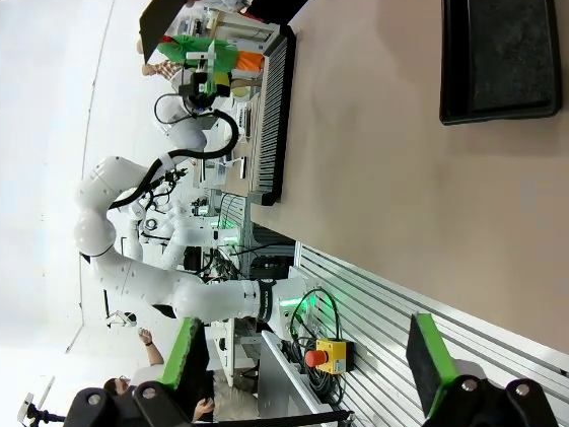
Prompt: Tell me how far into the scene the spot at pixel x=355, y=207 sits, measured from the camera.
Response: 55.7 centimeters

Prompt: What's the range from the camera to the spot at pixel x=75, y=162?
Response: 479.2 centimeters

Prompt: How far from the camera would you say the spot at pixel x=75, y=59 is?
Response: 447.9 centimeters

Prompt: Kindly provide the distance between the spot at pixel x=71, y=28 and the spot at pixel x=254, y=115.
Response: 441.1 centimeters

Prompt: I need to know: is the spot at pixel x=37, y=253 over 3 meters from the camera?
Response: yes

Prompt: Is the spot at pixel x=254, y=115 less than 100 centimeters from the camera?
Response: no

